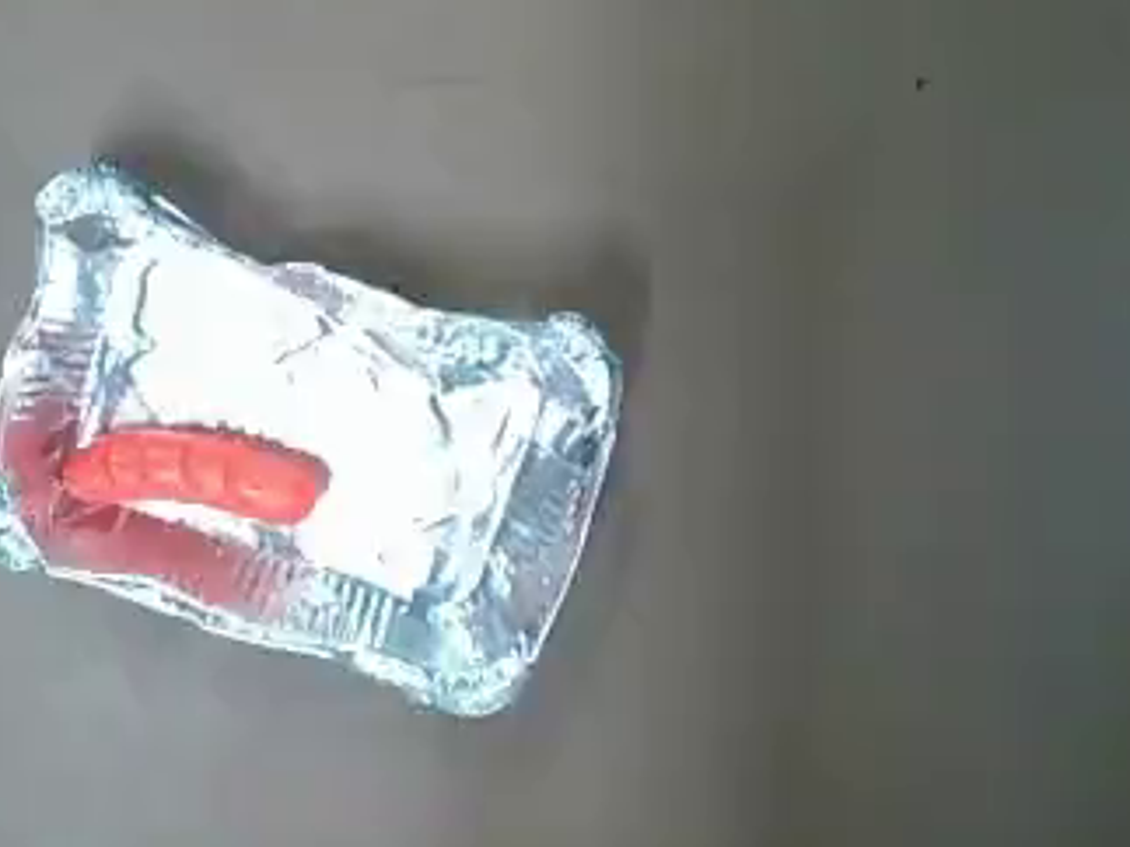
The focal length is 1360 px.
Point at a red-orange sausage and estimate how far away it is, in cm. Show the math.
Pixel: (236, 474)
Edges: (69, 456), (326, 486)
Apparent size = sqrt((326 - 69)^2 + (486 - 456)^2) = 259 px
True size: about 10.3 cm
Distance from the camera = focal length * true size / apparent size = 1360 * 10.3 / 259 = 54.1 cm
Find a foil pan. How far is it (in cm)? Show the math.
Pixel: (306, 460)
Edges: (10, 351), (582, 537)
Apparent size = sqrt((582 - 10)^2 + (537 - 351)^2) = 601 px
True size: about 22.9 cm
Distance from the camera = focal length * true size / apparent size = 1360 * 22.9 / 601 = 51.8 cm
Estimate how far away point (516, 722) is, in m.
0.572
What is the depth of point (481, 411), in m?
0.515
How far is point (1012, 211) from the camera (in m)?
0.517
